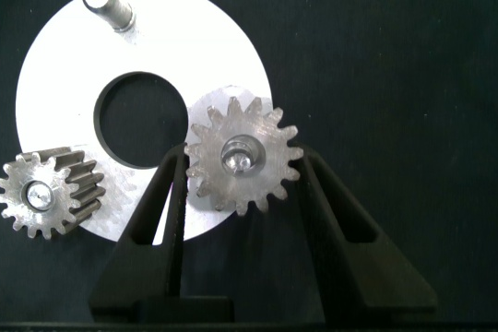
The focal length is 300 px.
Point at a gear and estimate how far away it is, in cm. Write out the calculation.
Position in the image: (53, 190)
Edge pixels: (43, 150), (55, 229)
Span in the image = sqrt((55 - 43)**2 + (229 - 150)**2) = 80 px
Physical span ~ 3.7 cm
Depth = focal length * physical span / span in the image = 300 * 3.7 / 80 = 13.9 cm
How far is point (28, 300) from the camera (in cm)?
18.7
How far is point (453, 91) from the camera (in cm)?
14.9
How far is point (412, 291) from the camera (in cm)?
6.5
